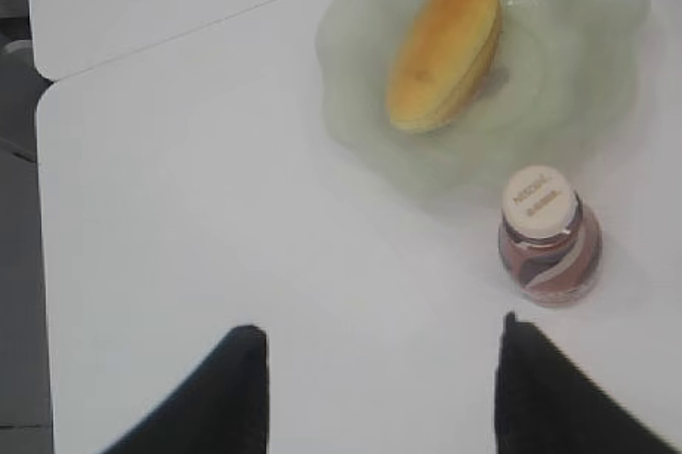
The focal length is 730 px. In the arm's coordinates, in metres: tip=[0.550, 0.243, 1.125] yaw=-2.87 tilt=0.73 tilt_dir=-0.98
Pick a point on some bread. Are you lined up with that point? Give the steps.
Bread: at (447, 52)
Going straight down, the gripper lands at: (532, 410)
Error right in the image ≈ -0.036 m
Error up in the image ≈ 0.220 m
Image right, in the arm's axes = (cos(yaw), sin(yaw)) = (cos(-2.87), sin(-2.87)) = (-0.963, -0.268)
Image up, in the arm's axes = (-sin(yaw), cos(yaw)) = (0.268, -0.963)
Move = error right * image right + error up * image up = -0.036 * (-0.963, -0.268) + 0.220 * (0.268, -0.963) = (0.094, -0.202) m
New position = tip + move = (0.550, 0.243) + (0.094, -0.202) = (0.644, 0.041) m
Distance to move = sqrt(0.094^2 + (-0.202)^2) = 0.223 m
Lined up (within 0.02 m)? 0.223 >= 0.02, so no
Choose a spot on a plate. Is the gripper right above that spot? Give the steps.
Plate: at (559, 83)
Going straight down, the gripper lands at: (532, 410)
Error right in the image ≈ 0.032 m
Error up in the image ≈ 0.216 m
Image right, in the arm's axes = (cos(yaw), sin(yaw)) = (cos(-2.87), sin(-2.87)) = (-0.963, -0.268)
Image up, in the arm's axes = (-sin(yaw), cos(yaw)) = (0.268, -0.963)
Move = error right * image right + error up * image up = 0.032 * (-0.963, -0.268) + 0.216 * (0.268, -0.963) = (0.027, -0.217) m
New position = tip + move = (0.550, 0.243) + (0.027, -0.217) = (0.577, 0.026) m
Distance to move = sqrt(0.027^2 + (-0.217)^2) = 0.219 m
Lined up (within 0.02 m)? 0.219 >= 0.02, so no
